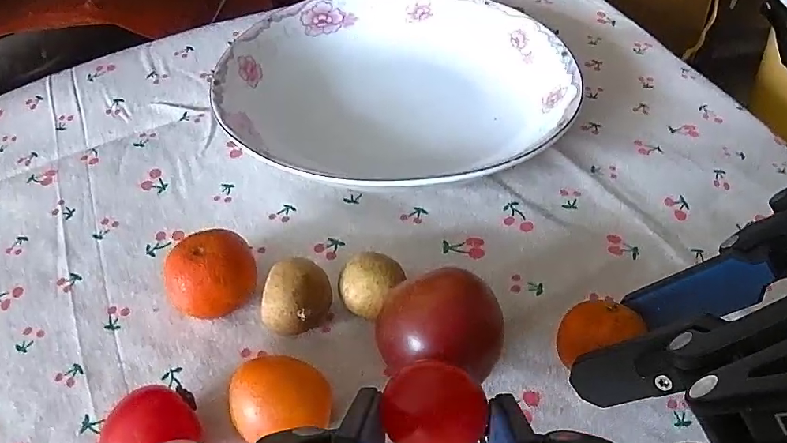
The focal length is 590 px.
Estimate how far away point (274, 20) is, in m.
0.306
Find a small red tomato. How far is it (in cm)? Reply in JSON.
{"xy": [434, 410], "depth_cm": 14.3}
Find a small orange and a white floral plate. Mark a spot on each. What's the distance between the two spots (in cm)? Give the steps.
Small orange: pixel (211, 271), depth ≈ 19.7 cm
White floral plate: pixel (369, 85), depth ≈ 31.1 cm
Offset across the image ≈ 11.0 cm
Depth offset = 31.1 − 19.7 = 11.4 cm
Straight-line distance = √(offset across the image² + depth offset²) = √(11.0² + 11.4²) = 15.8 cm
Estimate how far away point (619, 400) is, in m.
0.162
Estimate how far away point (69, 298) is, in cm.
21.2
